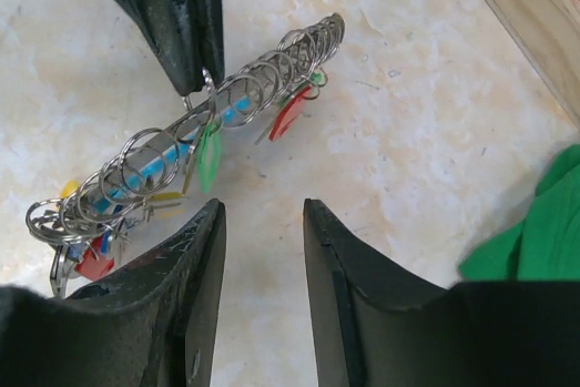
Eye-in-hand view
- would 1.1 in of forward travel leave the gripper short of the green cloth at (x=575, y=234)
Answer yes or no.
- yes
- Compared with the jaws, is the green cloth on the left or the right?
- right
